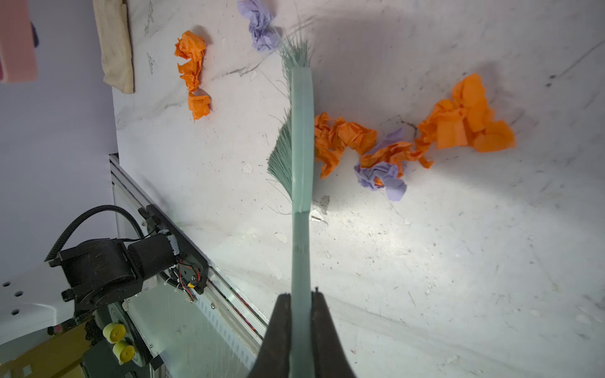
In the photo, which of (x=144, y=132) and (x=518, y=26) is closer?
(x=518, y=26)

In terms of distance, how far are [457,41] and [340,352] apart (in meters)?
0.161

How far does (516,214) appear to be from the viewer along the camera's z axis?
125 millimetres

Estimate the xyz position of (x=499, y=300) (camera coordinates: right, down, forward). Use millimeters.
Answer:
(130, 72, 138)

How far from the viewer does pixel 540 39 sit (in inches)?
4.20

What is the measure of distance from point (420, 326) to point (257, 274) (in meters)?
0.186

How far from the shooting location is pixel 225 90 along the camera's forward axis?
0.243 m

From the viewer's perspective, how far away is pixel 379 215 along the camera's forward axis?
0.172 meters

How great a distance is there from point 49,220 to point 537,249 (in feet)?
2.705

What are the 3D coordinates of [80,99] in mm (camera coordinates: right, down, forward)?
(-466, -166, 452)

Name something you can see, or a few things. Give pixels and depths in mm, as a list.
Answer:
- paper scraps (193,68): 248 mm

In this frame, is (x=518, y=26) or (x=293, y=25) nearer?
(x=518, y=26)

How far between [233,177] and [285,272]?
12.6 cm

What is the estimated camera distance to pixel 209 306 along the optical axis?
380mm

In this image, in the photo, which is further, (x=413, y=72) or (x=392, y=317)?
(x=392, y=317)

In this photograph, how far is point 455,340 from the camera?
0.157m

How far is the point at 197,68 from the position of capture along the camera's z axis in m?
0.252

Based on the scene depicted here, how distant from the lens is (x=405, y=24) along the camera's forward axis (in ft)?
0.448
